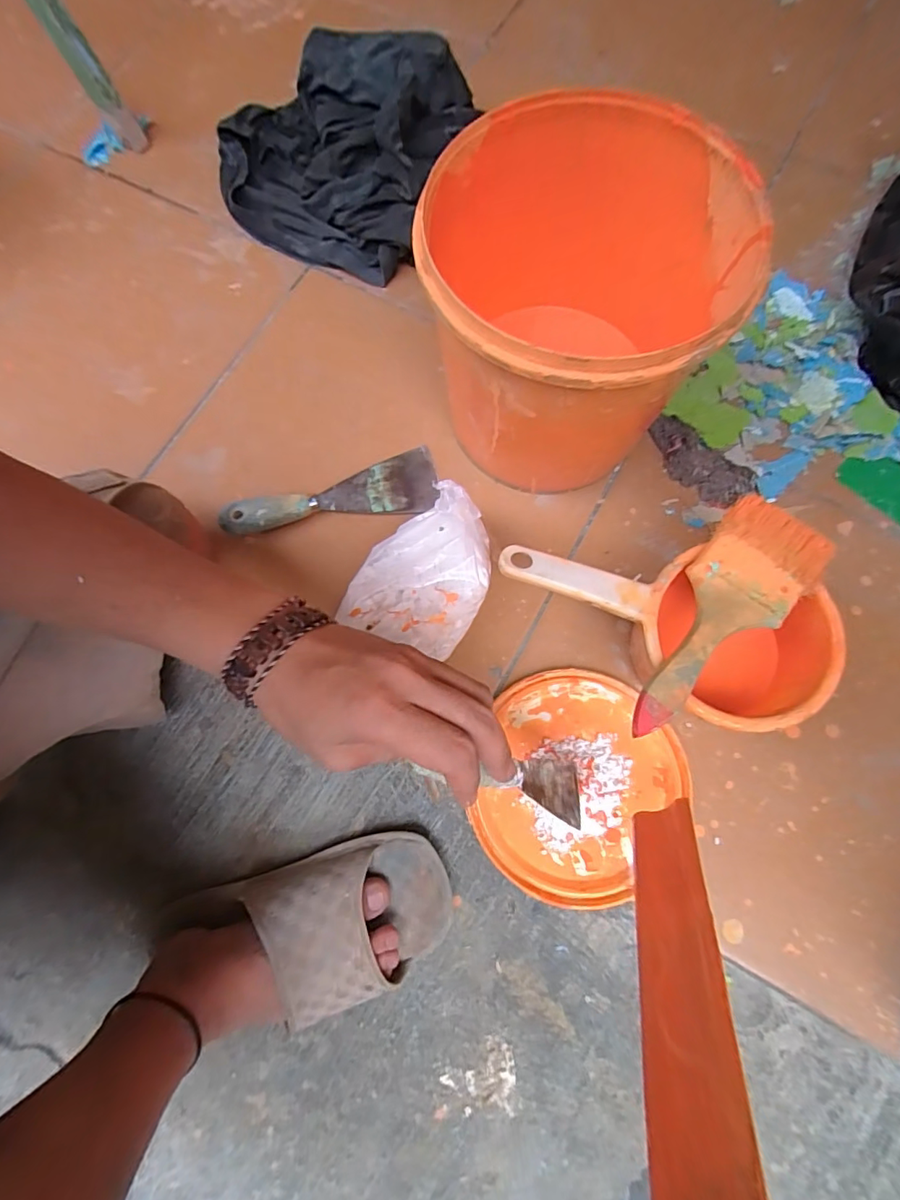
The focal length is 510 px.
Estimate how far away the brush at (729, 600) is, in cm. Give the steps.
Opposite edges: (791, 515), (638, 736)
Actual span parallel to the image plane ≈ 18.4 cm
Span in pixels = √((791 − 638)² + (736 − 515)²) = 269 px
Depth = focal length × actual span ÷ span in pixels = 510 × 18.4 ÷ 269 = 34.9 cm
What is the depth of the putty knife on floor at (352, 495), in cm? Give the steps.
Opposite edges: (224, 531), (435, 469)
Actual span parallel to the image plane ≈ 20.6 cm
Span in pixels = √((435 − 224)² + (531 − 469)²) = 220 px
Depth = focal length × actual span ÷ span in pixels = 510 × 20.6 ÷ 220 = 47.8 cm
